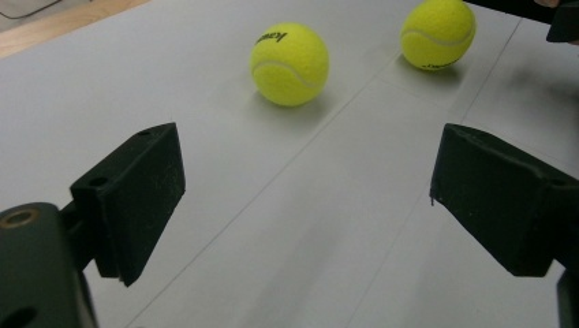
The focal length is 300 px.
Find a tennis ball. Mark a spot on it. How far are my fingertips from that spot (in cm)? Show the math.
Where the fingertips would meet: at (302, 151), depth ≈ 10.8 cm
Tennis ball: at (290, 58), depth ≈ 21.9 cm
Ahead = object depth − fingertip depth = 21.9 − 10.8 = 11.1 cm
Right of the fingertips ≈ -0.4 cm
Down from the fingertips ≈ -7.4 cm
Distance = √(ahead² + right² + down²) = √(11.1² + (-0.4)² + (-7.4)²) = 13.3 cm
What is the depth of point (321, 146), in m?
0.241
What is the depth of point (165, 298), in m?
0.164
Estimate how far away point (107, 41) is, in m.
0.318
